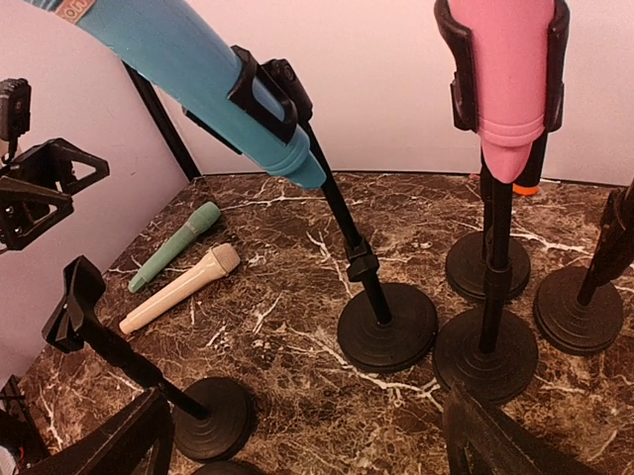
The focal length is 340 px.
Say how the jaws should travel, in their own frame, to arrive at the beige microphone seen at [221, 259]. 136 millimetres to the left, 164 millimetres down, 387 millimetres forward
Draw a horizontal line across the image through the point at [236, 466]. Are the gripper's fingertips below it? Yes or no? No
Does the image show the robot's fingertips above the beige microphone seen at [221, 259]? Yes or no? No
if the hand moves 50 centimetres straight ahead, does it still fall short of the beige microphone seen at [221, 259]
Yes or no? No
